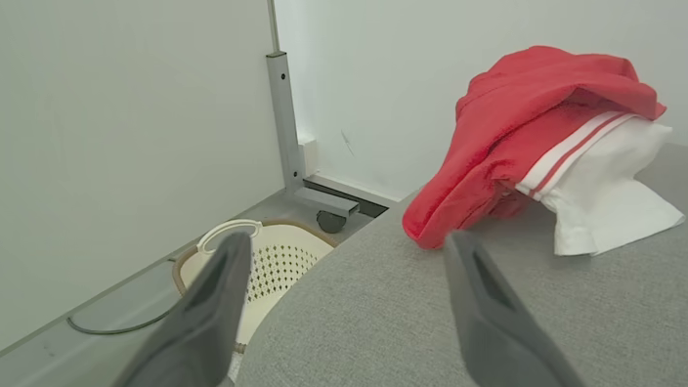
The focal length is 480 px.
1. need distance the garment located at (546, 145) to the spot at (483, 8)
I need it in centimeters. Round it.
Approx. 53 cm
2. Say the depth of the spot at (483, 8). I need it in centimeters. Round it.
Approx. 78 cm
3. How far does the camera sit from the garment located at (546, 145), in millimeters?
Approx. 325 mm
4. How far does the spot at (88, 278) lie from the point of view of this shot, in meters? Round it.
Approx. 0.75 m
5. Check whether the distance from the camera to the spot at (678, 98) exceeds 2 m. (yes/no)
No
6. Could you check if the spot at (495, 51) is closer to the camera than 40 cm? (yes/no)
No
